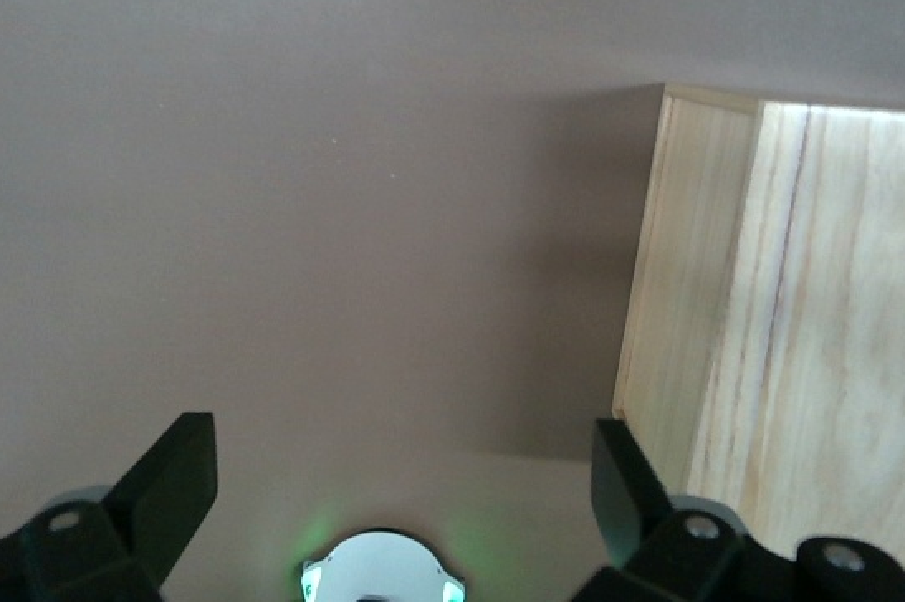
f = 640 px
Relative to the gripper, the wooden box at 803,339 is on the right.
The forward offset of the wooden box at 803,339 from the gripper's fingertips along the approach axis is 26 cm.
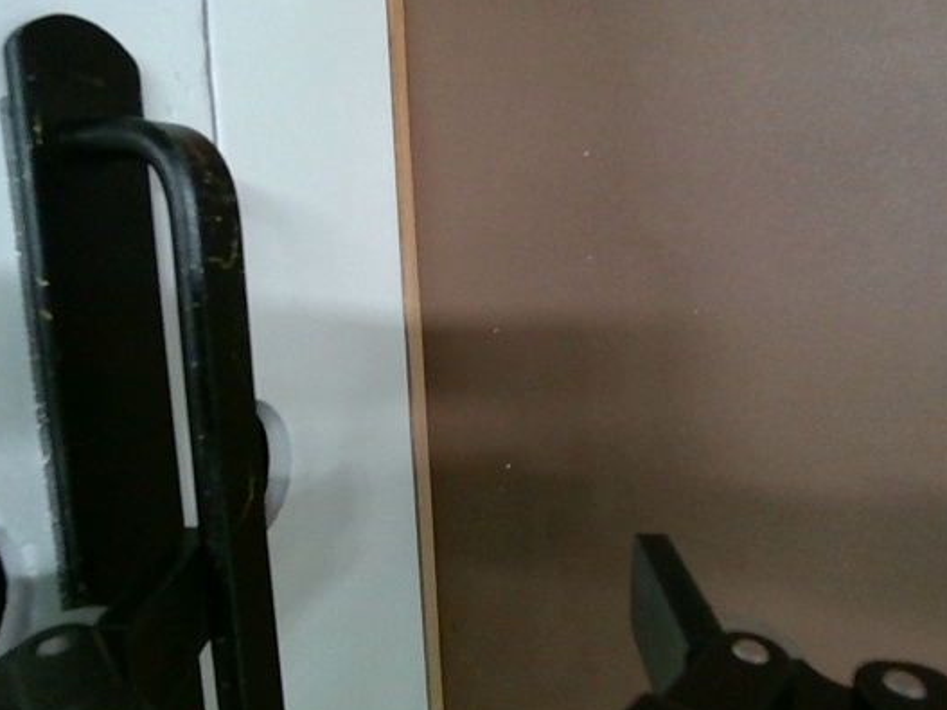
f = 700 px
Relative to the gripper, the handle at 200,410 is on the left.
